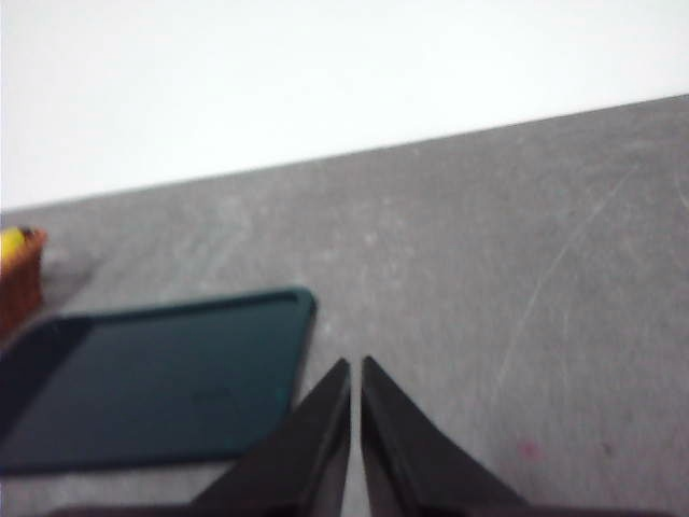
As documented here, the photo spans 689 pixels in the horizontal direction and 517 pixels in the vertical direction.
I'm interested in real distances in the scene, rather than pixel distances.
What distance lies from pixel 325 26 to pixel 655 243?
0.469 metres

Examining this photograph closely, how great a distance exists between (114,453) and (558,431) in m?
0.256

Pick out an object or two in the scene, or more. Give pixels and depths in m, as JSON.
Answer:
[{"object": "dark tray", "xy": [150, 377], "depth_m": 0.355}]

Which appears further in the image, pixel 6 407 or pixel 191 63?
pixel 191 63

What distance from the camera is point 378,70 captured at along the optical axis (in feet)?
2.145

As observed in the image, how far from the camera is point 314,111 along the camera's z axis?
68.7 centimetres

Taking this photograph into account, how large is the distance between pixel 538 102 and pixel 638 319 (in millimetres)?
436

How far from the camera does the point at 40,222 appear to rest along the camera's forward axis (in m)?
0.726

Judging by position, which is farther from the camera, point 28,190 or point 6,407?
point 28,190

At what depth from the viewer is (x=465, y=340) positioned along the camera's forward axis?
32.6 cm

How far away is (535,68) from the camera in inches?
25.22

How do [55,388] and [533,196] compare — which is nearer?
[55,388]

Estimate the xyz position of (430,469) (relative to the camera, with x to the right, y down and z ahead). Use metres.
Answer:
(0.012, 0.032, 0.074)

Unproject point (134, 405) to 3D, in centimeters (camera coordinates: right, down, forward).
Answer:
(-14.9, 10.1, 33.2)

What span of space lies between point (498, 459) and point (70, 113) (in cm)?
74.2

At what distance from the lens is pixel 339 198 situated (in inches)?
22.90

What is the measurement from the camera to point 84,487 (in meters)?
0.284

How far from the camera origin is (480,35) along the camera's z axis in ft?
2.048
